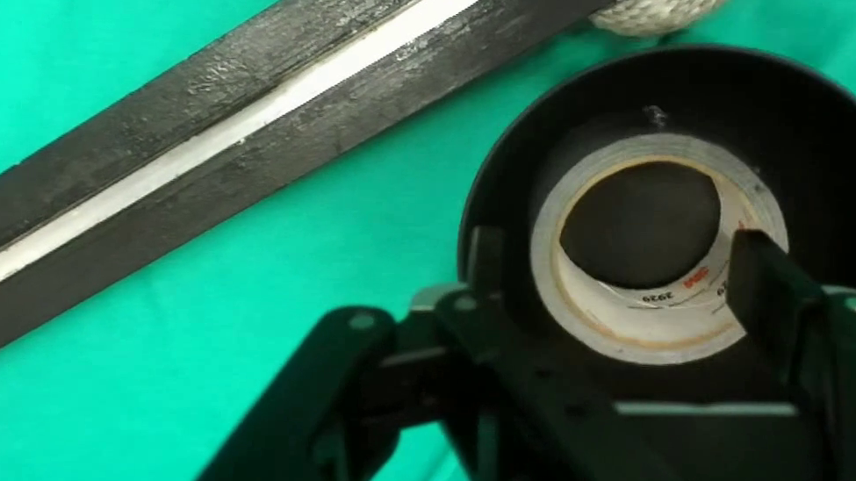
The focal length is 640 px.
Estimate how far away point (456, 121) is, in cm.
28.5
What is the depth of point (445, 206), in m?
0.296
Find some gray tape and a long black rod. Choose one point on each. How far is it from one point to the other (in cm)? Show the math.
Gray tape: at (622, 317), depth ≈ 27.9 cm
Long black rod: at (227, 75), depth ≈ 27.0 cm
Gap across the image ≈ 19.7 cm
Depth gap = 27.9 − 27.0 = 0.9 cm
Total distance = √(gap across the image² + depth gap²) = √(19.7² + 0.9²) = 19.7 cm
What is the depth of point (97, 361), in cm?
32.2
